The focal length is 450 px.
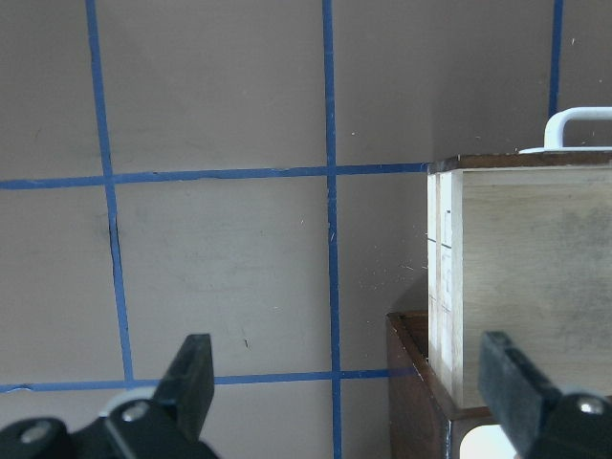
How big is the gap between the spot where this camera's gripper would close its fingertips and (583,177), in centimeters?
29.6

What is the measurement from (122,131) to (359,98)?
9.84 inches

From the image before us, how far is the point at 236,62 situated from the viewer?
461 millimetres

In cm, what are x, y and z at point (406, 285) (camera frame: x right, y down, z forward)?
(10.5, 6.4, 50.3)

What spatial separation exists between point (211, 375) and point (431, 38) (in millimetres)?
430

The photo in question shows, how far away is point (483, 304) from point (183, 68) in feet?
1.213

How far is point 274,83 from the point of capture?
465 millimetres

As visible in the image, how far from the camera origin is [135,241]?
487mm

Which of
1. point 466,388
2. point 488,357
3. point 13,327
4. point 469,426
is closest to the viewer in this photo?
point 488,357

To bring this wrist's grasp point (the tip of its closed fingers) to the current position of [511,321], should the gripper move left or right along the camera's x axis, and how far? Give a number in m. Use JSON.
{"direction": "right", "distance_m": 0.157}

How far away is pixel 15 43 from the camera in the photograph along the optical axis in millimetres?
451

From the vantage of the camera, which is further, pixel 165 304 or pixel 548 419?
pixel 165 304

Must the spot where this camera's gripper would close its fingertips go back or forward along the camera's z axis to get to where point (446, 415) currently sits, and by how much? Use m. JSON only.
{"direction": "forward", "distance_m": 0.150}

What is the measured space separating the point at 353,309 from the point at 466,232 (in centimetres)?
17.8

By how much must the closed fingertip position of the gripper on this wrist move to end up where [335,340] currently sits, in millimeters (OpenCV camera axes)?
(13, 90, 352)

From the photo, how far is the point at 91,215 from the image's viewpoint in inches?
18.93

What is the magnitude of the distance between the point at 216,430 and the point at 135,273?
20.8 centimetres

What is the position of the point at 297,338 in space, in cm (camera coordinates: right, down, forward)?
(-1.8, 12.6, 50.9)

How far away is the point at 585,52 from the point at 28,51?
578 millimetres

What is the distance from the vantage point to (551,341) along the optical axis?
1.256 ft

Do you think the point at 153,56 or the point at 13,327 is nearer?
the point at 153,56

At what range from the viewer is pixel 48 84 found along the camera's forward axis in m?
0.458

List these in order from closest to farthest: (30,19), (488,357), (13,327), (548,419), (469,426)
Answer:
(548,419) < (488,357) < (469,426) < (30,19) < (13,327)

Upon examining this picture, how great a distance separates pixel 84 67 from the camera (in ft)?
1.498

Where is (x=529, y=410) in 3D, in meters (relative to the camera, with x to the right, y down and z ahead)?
(0.052, 0.044, 0.108)

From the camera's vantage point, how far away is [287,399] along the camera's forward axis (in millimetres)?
520

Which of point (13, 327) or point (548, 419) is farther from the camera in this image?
point (13, 327)
